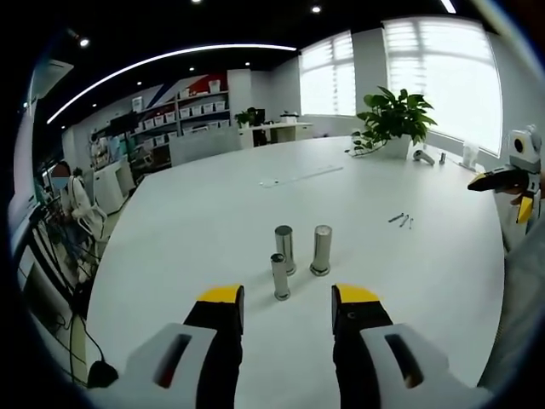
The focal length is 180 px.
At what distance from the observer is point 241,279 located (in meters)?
0.214

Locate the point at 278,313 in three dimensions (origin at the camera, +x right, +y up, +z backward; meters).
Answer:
(-0.007, -0.113, -0.170)

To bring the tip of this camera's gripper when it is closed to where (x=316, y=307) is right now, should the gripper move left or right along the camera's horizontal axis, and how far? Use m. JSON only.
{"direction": "right", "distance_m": 0.032}

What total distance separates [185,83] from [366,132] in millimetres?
5604

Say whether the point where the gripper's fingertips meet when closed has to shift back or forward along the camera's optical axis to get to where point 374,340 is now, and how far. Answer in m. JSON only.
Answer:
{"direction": "back", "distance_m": 0.064}

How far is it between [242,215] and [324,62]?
3.974 metres

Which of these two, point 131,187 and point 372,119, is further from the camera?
point 131,187

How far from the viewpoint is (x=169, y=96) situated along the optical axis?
375.9 centimetres

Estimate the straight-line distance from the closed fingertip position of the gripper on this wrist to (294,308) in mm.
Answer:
78

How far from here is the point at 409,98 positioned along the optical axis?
573 mm

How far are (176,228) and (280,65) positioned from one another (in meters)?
5.623

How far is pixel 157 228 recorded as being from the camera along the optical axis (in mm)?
317

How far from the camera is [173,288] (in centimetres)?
19.2

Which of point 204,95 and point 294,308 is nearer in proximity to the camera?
point 294,308

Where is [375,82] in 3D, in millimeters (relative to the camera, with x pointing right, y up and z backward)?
(1395, 1924, -2004)

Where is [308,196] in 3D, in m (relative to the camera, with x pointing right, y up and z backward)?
(0.056, 0.026, -0.409)

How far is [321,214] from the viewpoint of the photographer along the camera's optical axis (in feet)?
1.118

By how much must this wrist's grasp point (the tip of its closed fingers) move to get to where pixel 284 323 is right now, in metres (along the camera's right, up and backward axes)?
(-0.003, -0.061, -0.043)

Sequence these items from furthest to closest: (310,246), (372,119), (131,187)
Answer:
1. (131,187)
2. (372,119)
3. (310,246)

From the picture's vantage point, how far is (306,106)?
3.760 m

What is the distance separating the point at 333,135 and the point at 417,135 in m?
2.859

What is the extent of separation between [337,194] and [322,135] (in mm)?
3512

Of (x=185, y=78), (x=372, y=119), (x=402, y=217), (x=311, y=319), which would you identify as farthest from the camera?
(x=185, y=78)

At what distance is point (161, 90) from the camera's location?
11.698 ft

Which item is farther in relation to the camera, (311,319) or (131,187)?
(131,187)

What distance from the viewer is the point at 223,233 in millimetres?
302

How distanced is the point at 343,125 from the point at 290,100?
2068mm
